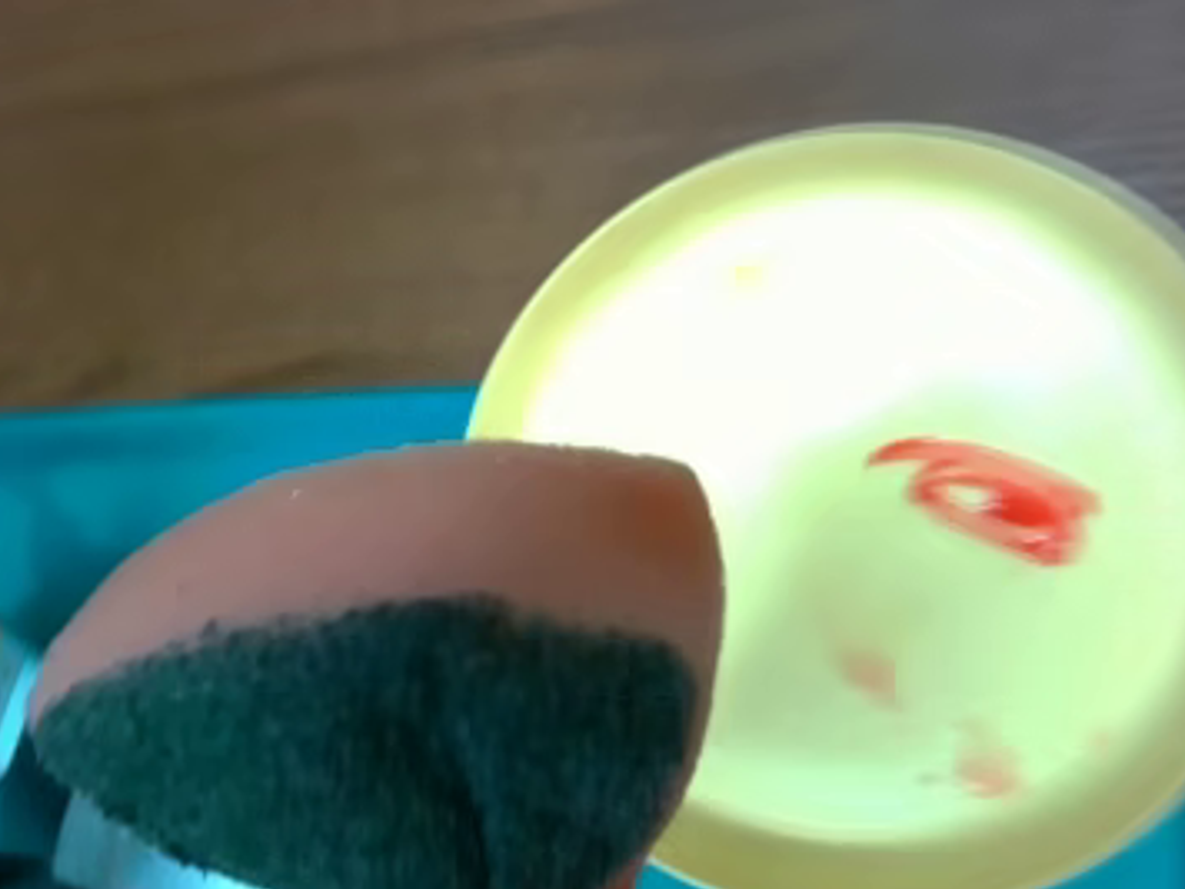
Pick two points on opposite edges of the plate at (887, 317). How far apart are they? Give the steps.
Actual size ≈ 18.6 cm
Edge pixels: (762, 144), (1080, 866)
Apparent size = √((1080 - 762)² + (866 - 144)²) = 789 px
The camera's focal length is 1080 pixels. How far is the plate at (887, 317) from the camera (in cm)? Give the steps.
Distance = focal length × actual size / apparent size = 1080 × 18.6 / 789 = 25.5 cm
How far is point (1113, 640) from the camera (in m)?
0.25
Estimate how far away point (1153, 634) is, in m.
0.24
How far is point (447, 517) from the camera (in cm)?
8.5
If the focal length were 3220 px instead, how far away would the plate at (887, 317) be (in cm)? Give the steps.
Distance = focal length × actual size / apparent size = 3220 × 18.6 / 789 = 75.9 cm
